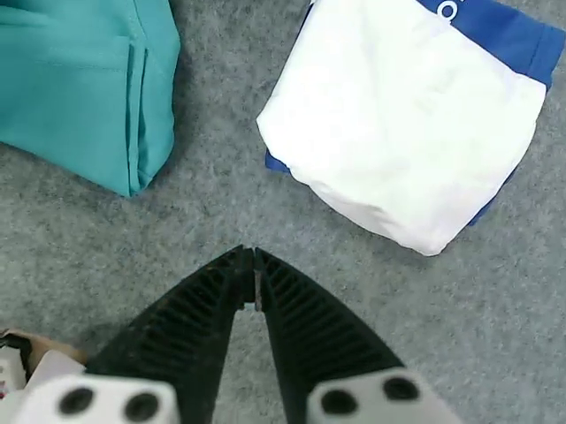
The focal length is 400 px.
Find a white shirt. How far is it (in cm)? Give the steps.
Location: (408, 132)
Endpoints: (292, 51), (522, 156)
Size in pixels = √((522 − 292)² + (156 − 51)²) = 253 px
Physical size ≈ 16.3 cm
Depth = focal length × physical size / size in pixels = 400 × 16.3 / 253 = 25.8 cm
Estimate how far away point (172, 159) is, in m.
0.254
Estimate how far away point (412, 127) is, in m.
0.247
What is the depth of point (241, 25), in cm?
25.0
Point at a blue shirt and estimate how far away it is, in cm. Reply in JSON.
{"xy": [500, 34], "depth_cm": 27.0}
